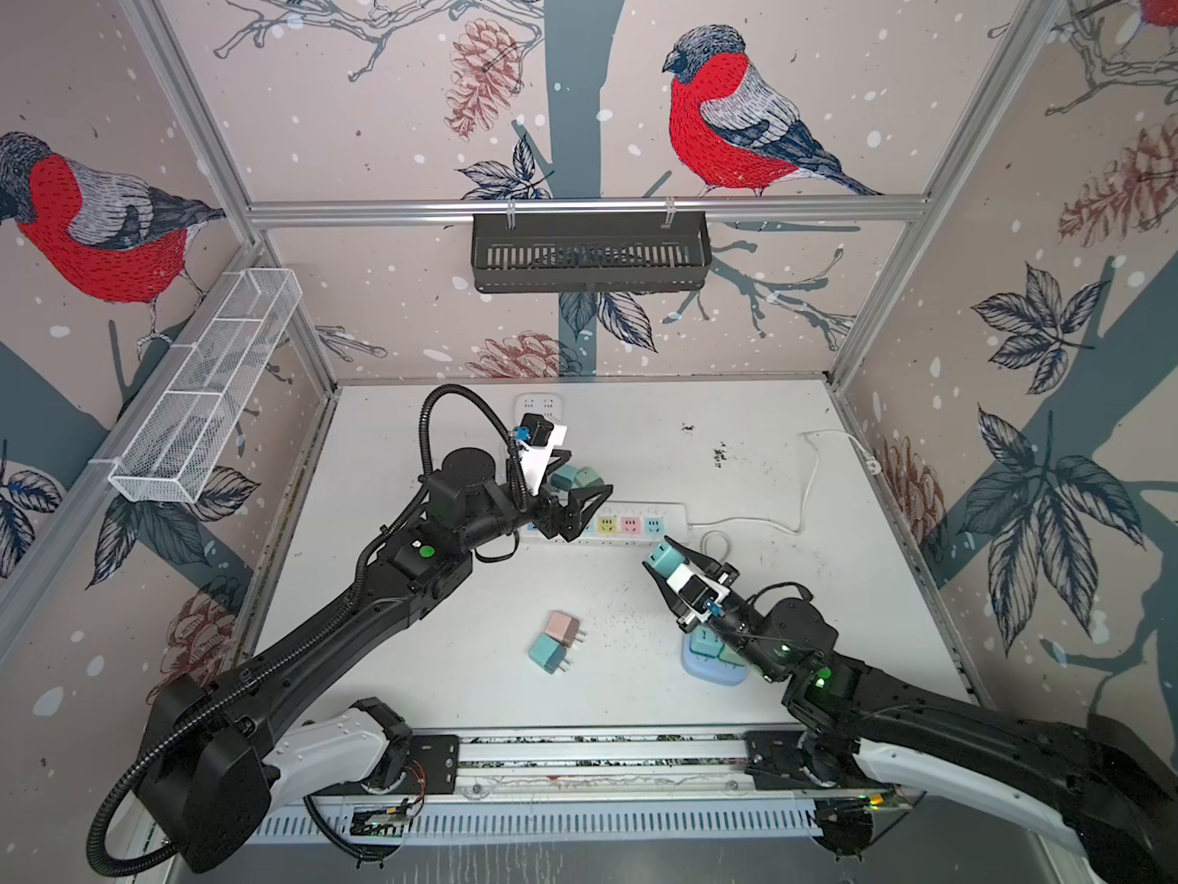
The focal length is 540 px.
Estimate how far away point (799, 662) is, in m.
0.59
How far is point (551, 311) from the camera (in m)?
1.15
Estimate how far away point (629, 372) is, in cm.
125.9
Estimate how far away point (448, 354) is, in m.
1.23
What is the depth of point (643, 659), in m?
0.84
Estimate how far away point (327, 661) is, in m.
0.46
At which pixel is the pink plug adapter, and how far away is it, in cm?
(562, 628), 84.9 cm
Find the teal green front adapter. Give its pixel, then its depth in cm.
(552, 656), 82.2 cm
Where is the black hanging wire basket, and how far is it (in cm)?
(513, 253), 95.8 cm
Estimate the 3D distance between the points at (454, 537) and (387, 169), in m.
0.68
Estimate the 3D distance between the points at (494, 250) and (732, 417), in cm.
60.9
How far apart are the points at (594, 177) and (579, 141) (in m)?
0.07
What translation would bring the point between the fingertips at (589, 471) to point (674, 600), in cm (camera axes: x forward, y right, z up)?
-4.5, 10.5, -15.8
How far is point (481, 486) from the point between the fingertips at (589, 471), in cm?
20.5
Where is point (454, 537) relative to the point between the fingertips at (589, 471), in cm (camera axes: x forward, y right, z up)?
-14.3, -15.4, -5.8
